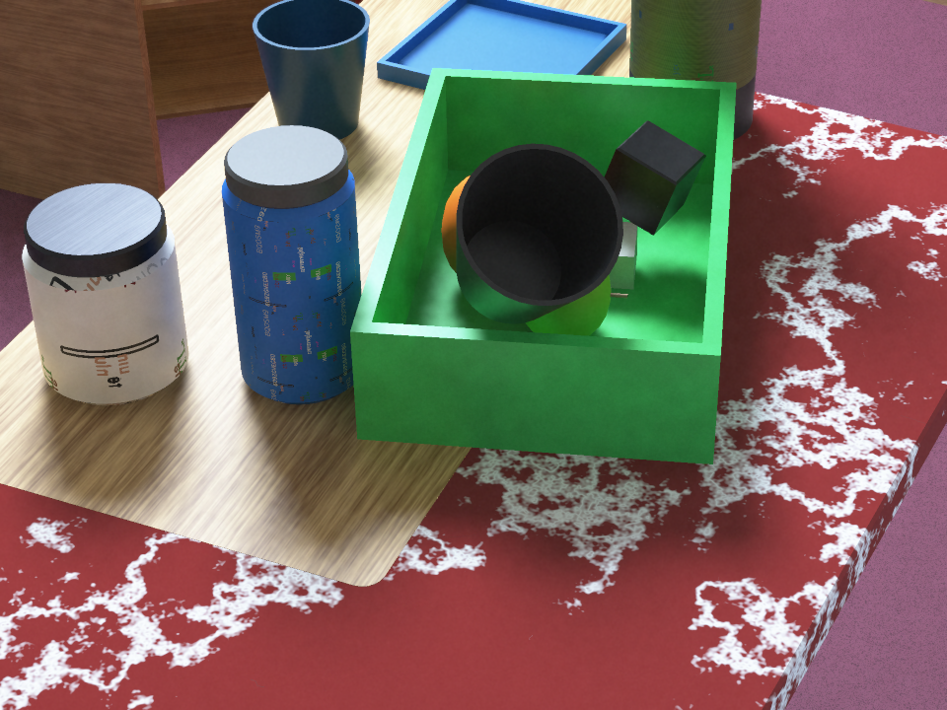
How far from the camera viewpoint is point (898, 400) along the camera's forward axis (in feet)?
3.759

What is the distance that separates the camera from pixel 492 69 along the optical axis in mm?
1466

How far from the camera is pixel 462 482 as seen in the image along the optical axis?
3.590ft

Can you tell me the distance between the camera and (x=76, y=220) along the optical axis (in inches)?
44.11

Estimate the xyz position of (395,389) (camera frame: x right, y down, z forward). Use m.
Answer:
(-0.043, 0.019, 1.101)

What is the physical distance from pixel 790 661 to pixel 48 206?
48.6cm

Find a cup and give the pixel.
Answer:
(535, 232)

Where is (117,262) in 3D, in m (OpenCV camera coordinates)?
(-0.196, -0.051, 1.097)

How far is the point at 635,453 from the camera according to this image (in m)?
1.105

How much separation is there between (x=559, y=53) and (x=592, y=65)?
3.5 centimetres

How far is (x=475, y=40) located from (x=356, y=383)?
0.478 m

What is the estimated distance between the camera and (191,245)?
50.77 inches

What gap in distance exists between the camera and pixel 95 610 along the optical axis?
40.07 inches

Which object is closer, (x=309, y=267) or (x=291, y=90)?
(x=309, y=267)

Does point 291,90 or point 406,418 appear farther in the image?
point 291,90

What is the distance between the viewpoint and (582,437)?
1.103 m

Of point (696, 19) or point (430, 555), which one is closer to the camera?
point (430, 555)

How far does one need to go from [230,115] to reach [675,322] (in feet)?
5.611
